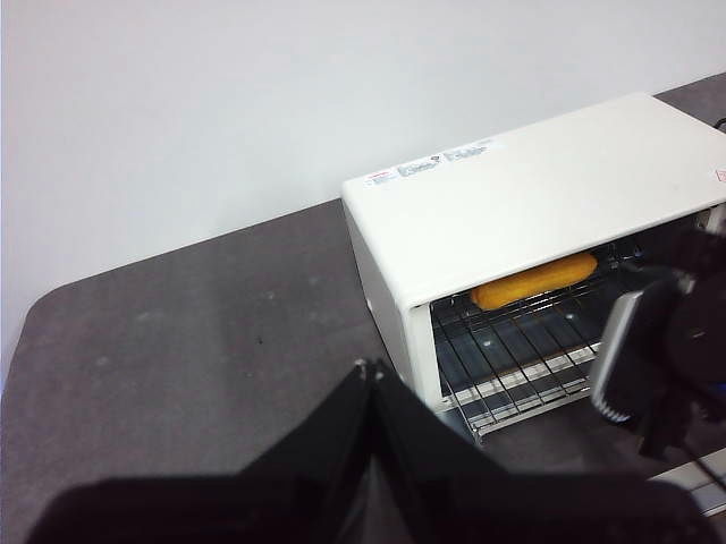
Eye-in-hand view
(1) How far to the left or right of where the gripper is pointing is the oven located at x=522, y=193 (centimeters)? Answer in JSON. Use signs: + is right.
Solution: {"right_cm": 13.5}
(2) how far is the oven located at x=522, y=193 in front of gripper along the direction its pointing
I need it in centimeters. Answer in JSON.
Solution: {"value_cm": 35.6}
